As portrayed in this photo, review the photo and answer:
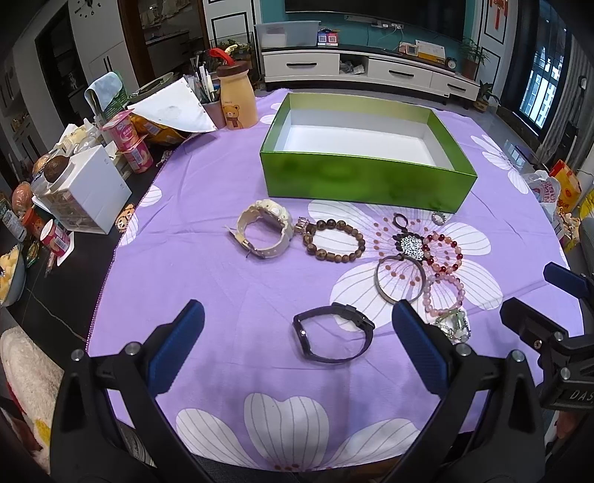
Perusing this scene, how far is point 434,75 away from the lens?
4.440 ft

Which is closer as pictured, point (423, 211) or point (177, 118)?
point (423, 211)

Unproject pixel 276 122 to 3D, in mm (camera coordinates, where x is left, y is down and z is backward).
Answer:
(29, -161, -298)

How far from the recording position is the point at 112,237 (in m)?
0.28

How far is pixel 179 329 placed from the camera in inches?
3.16

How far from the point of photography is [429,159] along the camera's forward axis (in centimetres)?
34.7

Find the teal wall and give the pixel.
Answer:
(356, 27)

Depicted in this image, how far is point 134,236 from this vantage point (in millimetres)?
278

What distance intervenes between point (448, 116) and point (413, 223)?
48.2cm

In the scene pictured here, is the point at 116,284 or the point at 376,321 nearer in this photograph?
the point at 376,321

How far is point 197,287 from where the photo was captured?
23.2 centimetres

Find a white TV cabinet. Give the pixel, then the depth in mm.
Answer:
(367, 68), 1430 mm

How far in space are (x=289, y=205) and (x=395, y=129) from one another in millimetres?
279

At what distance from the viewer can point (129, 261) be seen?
0.25 m

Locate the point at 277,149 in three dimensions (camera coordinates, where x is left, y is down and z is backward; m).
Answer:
(0.029, -0.128, -0.320)

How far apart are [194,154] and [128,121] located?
0.16 meters

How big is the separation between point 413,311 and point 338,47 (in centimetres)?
199.2

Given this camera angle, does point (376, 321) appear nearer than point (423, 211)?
Yes

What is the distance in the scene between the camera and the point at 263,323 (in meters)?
0.21
